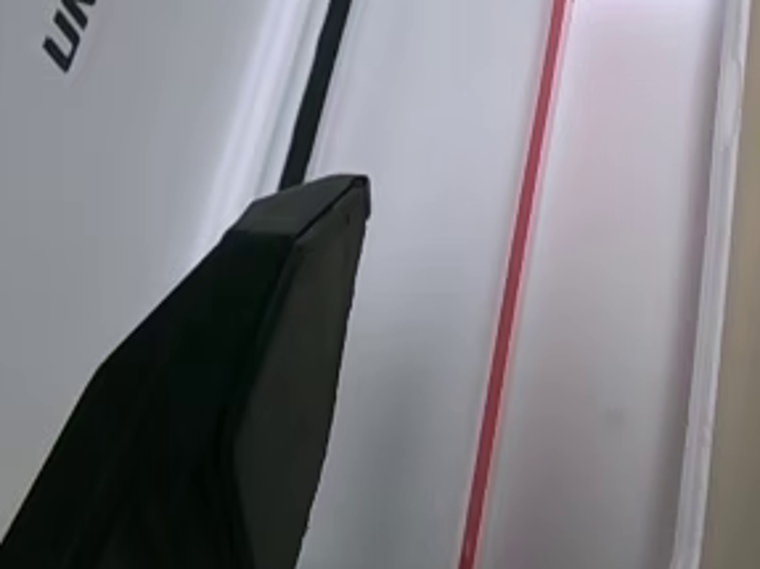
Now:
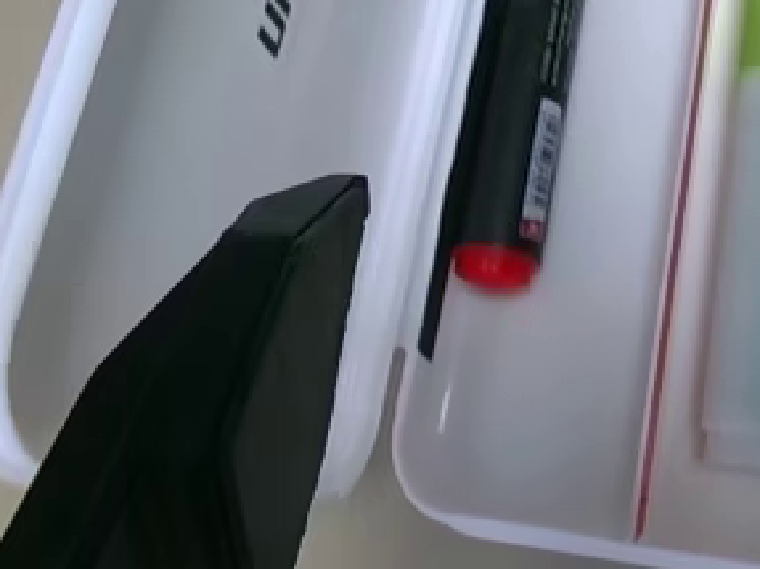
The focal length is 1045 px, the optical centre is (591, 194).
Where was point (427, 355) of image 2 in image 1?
hidden
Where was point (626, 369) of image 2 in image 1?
[454, 417]
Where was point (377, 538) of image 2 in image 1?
out of view
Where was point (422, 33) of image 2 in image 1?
[250, 62]
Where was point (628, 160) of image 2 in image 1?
[466, 198]
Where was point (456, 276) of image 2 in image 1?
hidden
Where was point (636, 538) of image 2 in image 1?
out of view
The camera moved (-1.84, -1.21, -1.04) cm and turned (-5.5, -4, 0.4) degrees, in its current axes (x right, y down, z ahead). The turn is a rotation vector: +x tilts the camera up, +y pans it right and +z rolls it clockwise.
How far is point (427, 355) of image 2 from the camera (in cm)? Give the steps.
Same point in image 1: hidden, so can't triangulate
Estimated depth ≈ 20.9 cm
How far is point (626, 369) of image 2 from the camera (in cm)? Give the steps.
Same point in image 1: (454, 417)
Lens distortion: small
Corrected for the turn = (454, 417) rotated by (5.5, 4, -0.4) degrees = (530, 313)
Shift in x = 530 − 626 = -96 px
Pixels from centre = 530 − 591 = -61 px
Depth = (focal length × move right − pixels from centre × move ahead) ÷ shift = (1045 × (-1.84) − (-61) × (-1.04)) ÷ (-96) = (-1922.8 − 63.44) ÷ (-96) = -1986.24 ÷ (-96) = 20.7 cm
